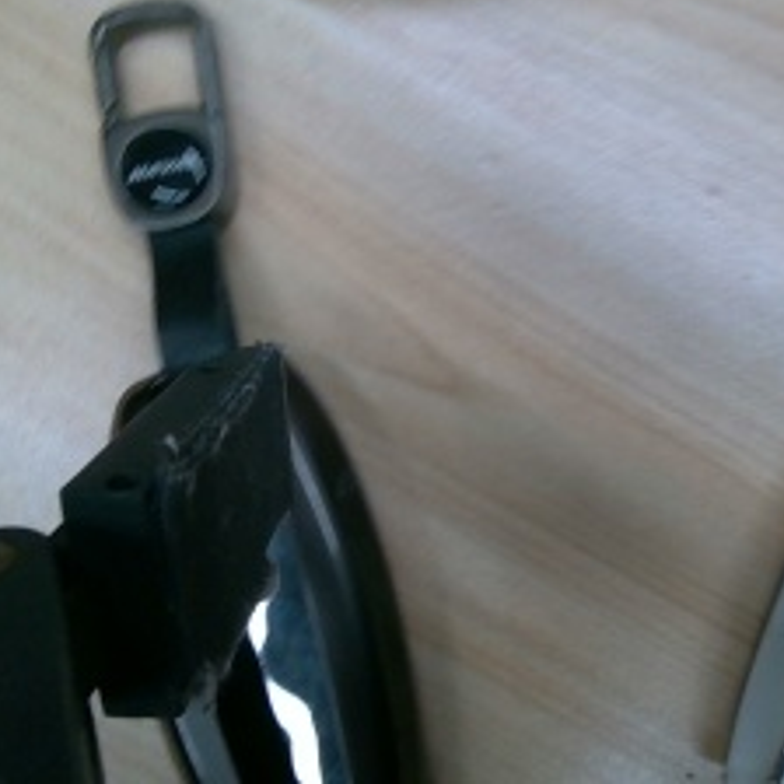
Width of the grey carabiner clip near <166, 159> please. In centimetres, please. around 2.1 cm
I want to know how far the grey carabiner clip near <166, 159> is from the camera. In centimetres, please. around 13.1 cm
